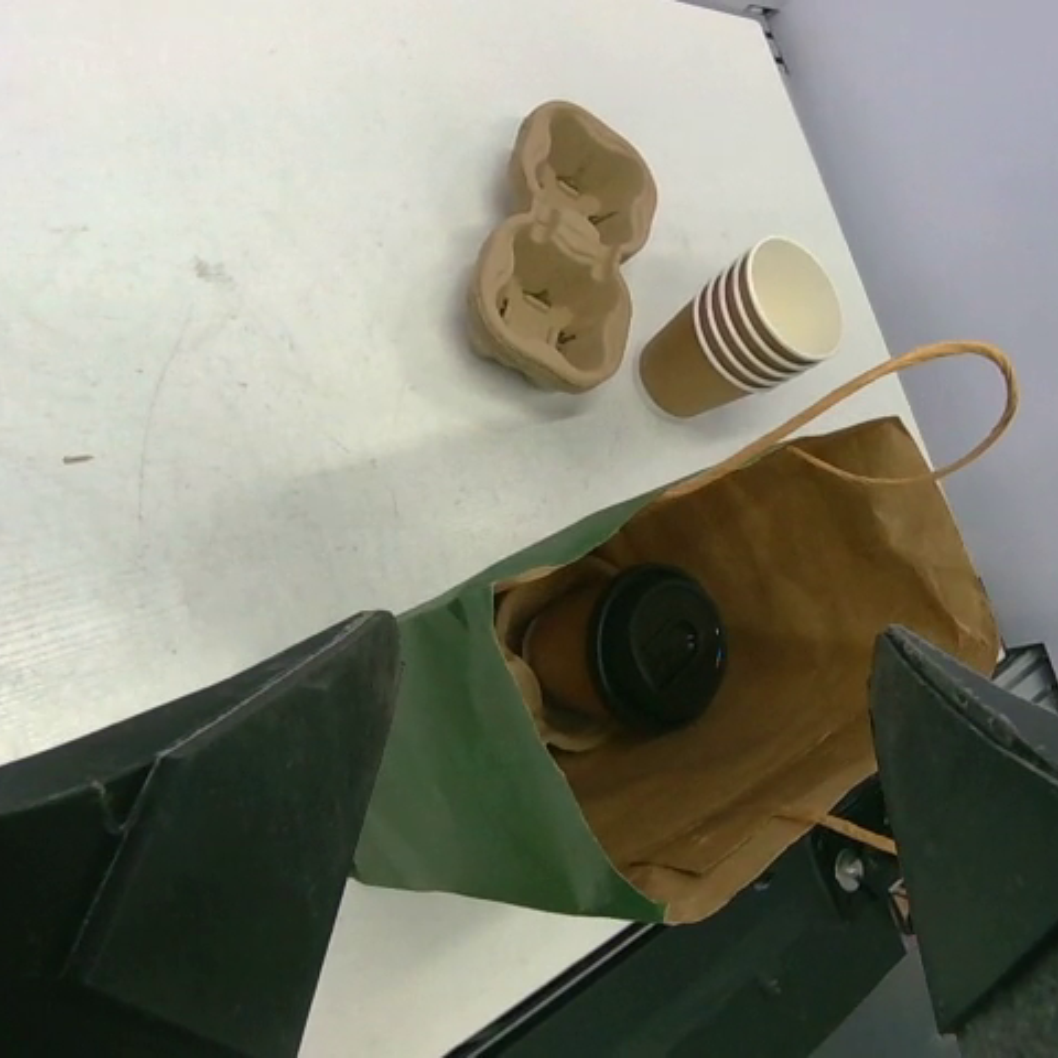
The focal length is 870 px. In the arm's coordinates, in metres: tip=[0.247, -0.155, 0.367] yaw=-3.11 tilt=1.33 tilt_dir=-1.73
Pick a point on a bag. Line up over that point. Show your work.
Bag: at (823, 541)
Spot straight below the gripper: (199, 785)
Gap right in the picture ≈ 0.215 m
Gap up in the picture ≈ 0.116 m
Picture right, in the arm's axes = (cos(yaw), sin(yaw)) = (cos(-3.11), sin(-3.11)) = (-1.000, -0.032)
Picture up, in the arm's axes = (-sin(yaw), cos(yaw)) = (0.032, -1.000)
Move = gap right × picture right + gap up × picture up = 0.215 × (-1.000, -0.032) + 0.116 × (0.032, -1.000) = (-0.211, -0.123) m
Target = tip + move = (0.247, -0.155) + (-0.211, -0.123) = (0.036, -0.278) m
Distance to move = √((-0.211)² + (-0.123)²) = 0.244 m
Lined up before the move (within 0.02 m)? 0.244 ≥ 0.02, so no
